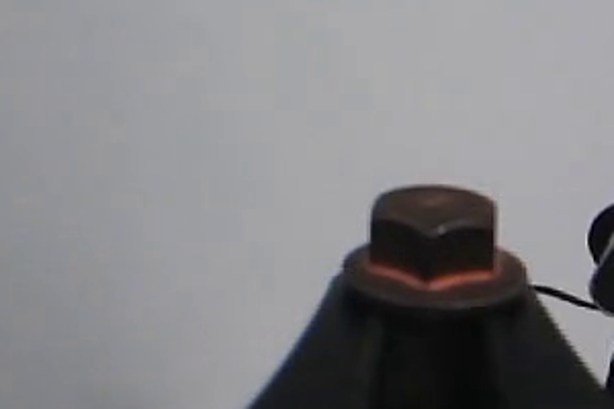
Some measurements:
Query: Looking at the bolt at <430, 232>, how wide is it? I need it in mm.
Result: 13 millimetres
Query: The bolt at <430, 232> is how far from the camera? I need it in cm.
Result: 10 centimetres
